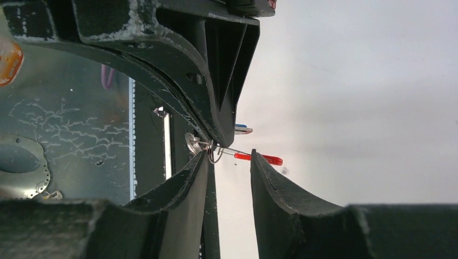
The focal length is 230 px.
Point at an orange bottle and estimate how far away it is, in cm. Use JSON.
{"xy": [12, 54], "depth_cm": 44.6}
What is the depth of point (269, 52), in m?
0.511
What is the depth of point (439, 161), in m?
0.482
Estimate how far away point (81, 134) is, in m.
0.457
